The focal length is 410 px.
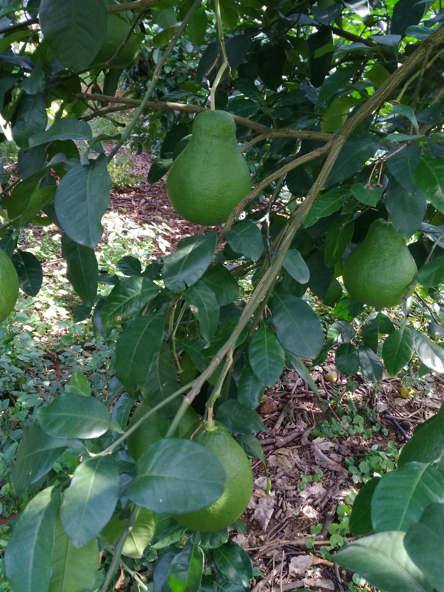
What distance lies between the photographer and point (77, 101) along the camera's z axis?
1.19 m

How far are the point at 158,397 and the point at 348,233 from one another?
21.6 inches

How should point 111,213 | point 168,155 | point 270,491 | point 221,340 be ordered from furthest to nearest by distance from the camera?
point 111,213 → point 270,491 → point 168,155 → point 221,340

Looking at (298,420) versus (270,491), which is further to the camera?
(298,420)

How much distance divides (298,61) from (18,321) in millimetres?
2077

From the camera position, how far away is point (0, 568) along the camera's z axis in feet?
4.19

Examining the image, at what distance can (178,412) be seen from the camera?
0.49 m

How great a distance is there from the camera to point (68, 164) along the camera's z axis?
69 cm

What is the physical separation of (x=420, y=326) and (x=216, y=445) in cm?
267

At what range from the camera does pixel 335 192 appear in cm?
77

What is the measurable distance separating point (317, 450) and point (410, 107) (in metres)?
1.68

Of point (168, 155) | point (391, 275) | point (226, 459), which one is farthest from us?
point (168, 155)

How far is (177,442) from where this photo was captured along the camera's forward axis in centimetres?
45

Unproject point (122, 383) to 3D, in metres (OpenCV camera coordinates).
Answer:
(-0.15, 0.14, 0.63)

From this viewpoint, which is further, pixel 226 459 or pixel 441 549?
pixel 226 459

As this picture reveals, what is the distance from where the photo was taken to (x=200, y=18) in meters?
1.37

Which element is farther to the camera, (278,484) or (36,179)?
(278,484)

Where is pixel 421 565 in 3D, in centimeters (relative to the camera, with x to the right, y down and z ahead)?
(16, 22, 34)

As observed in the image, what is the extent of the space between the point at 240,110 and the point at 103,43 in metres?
0.40

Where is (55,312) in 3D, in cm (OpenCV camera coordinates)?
(-115, 11, 282)

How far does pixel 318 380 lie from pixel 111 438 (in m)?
1.79

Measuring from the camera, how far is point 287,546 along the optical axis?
164cm

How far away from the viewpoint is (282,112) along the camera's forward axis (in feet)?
3.78
